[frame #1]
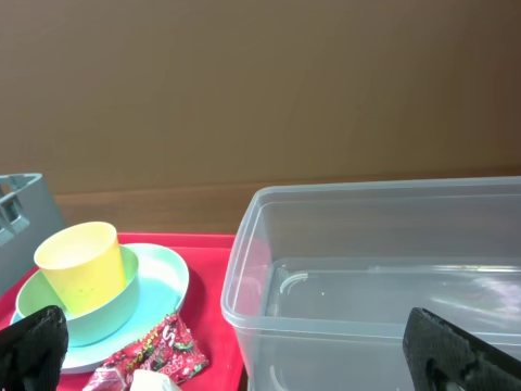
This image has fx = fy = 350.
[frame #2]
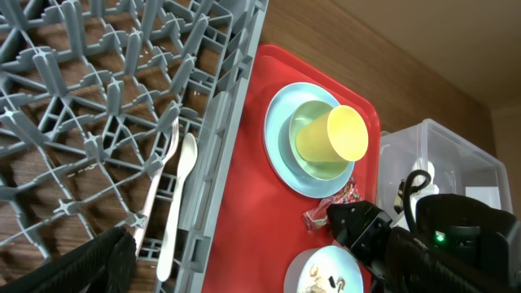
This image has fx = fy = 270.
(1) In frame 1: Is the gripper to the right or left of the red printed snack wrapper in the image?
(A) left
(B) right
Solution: (B) right
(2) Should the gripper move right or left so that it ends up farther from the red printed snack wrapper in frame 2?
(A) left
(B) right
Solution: (A) left
